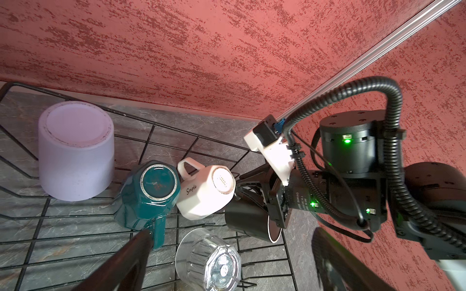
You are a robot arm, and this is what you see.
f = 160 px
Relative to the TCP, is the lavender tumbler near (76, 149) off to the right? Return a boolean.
false
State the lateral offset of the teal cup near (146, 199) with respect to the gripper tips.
left: 10.2 cm
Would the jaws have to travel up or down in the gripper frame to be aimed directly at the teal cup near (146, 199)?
down
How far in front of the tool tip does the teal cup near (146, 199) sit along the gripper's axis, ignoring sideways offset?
about 9.1 cm
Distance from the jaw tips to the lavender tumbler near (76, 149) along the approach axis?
about 8.9 cm
